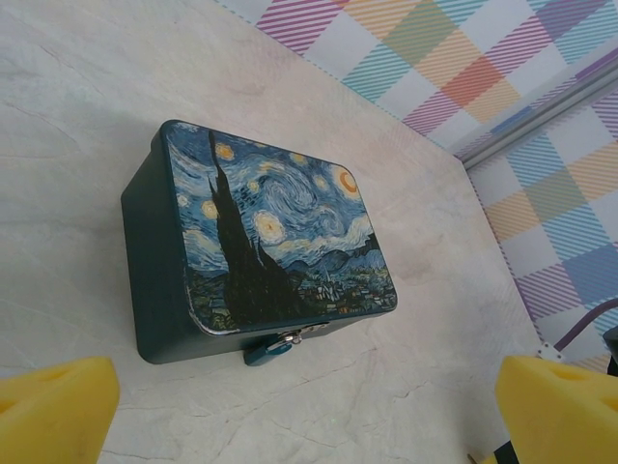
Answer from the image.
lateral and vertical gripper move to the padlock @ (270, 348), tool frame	left 2 centimetres, down 10 centimetres
